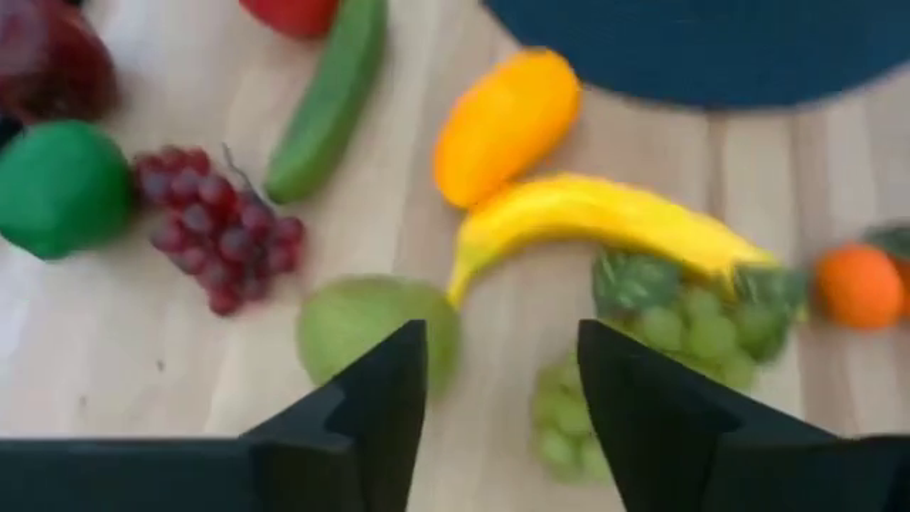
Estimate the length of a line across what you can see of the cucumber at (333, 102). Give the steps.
Real size ~ 3.4 cm
Opposite edges: (307, 91), (359, 114)
Apparent size = sqrt((359 - 307)**2 + (114 - 91)**2) = 57 px
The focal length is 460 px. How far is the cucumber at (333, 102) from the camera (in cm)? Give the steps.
Distance = focal length * real size / apparent size = 460 * 3.4 / 57 = 27.4 cm
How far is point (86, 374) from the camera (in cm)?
28.2
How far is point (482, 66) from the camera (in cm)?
32.4
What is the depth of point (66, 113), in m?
0.309
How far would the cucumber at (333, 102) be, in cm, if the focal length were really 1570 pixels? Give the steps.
Distance = focal length * real size / apparent size = 1570 * 3.4 / 57 = 93.6 cm
